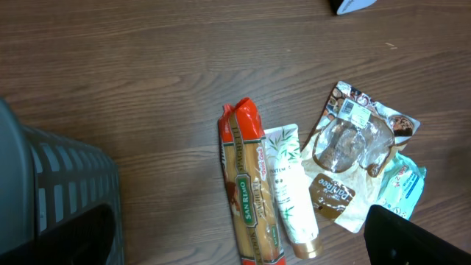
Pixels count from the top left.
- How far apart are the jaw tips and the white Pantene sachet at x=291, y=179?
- approx. 11.1 inches
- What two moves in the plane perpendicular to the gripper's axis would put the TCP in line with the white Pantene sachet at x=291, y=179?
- 3.3 inches right; 5.9 inches down
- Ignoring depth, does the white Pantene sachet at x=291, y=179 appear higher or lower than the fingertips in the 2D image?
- higher
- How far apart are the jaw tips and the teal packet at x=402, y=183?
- approx. 17.5 inches
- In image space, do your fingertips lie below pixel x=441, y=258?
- no
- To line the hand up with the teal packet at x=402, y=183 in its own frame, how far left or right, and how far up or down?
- 11.6 inches right; 7.6 inches down
